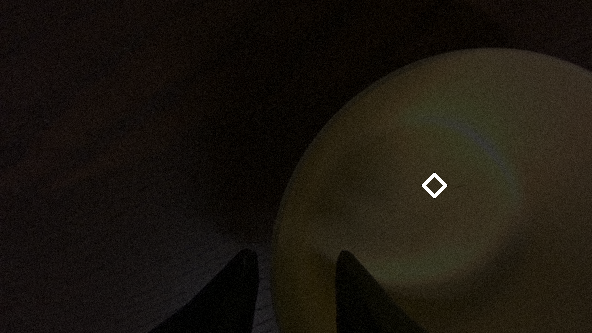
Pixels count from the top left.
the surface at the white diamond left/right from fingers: 55mm to the right
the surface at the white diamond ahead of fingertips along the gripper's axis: 31mm
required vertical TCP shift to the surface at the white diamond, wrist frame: 16mm up
